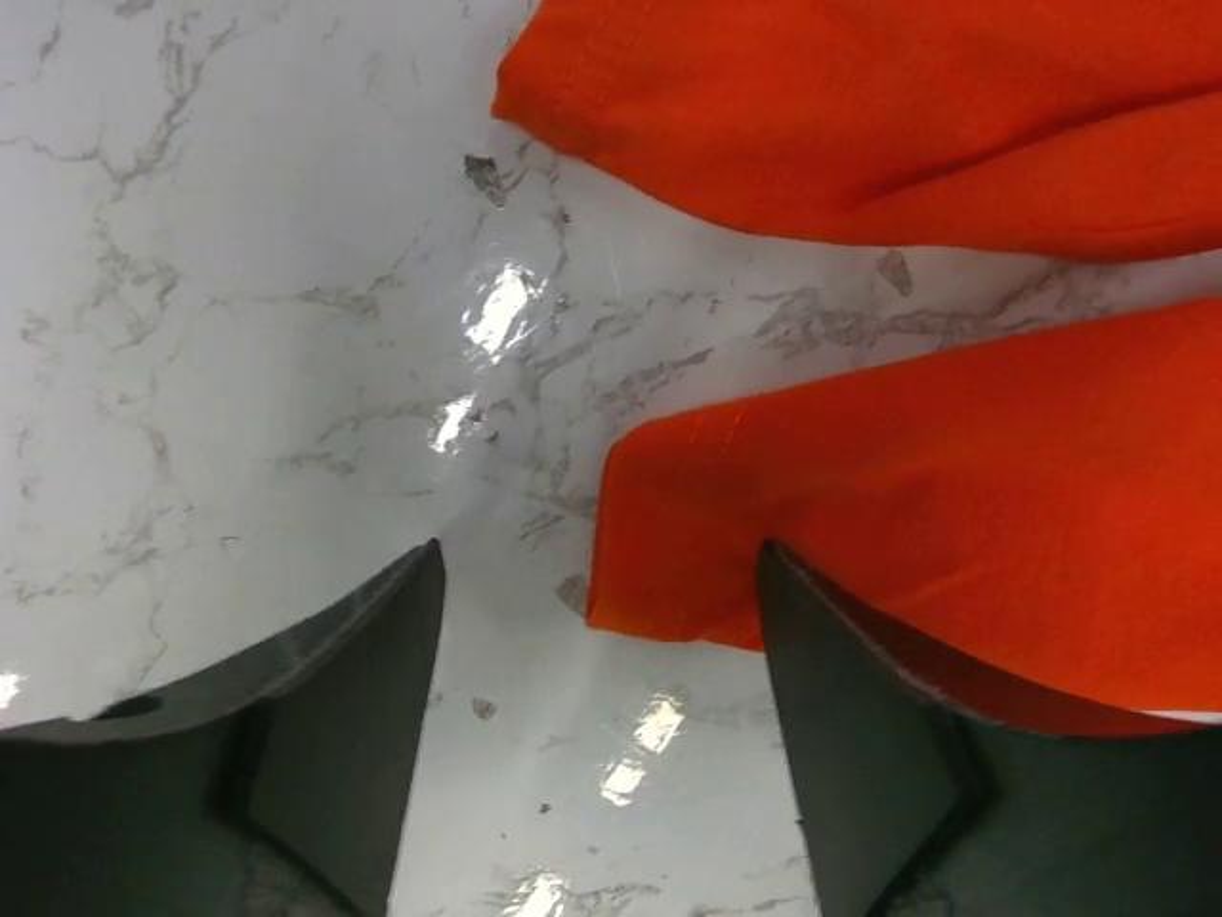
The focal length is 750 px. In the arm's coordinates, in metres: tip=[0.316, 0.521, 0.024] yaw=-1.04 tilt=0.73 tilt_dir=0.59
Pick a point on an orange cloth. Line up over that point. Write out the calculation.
Orange cloth: at (1020, 125)
Where the gripper would land: (597, 564)
Error right in the picture ≈ 0.072 m
Error up in the picture ≈ 0.079 m
Picture right, in the arm's axes = (cos(yaw), sin(yaw)) = (cos(-1.04), sin(-1.04)) = (0.506, -0.862)
Picture up, in the arm's axes = (-sin(yaw), cos(yaw)) = (0.862, 0.506)
Move = error right · picture right + error up · picture up = 0.072 · (0.506, -0.862) + 0.079 · (0.862, 0.506) = (0.105, -0.022) m
Goal = tip + move = (0.316, 0.521) + (0.105, -0.022) = (0.421, 0.499) m
Distance to move = √(0.105² + (-0.022)²) = 0.107 m
Lined up already (within 0.02 m)? 0.107 ≥ 0.02, so no
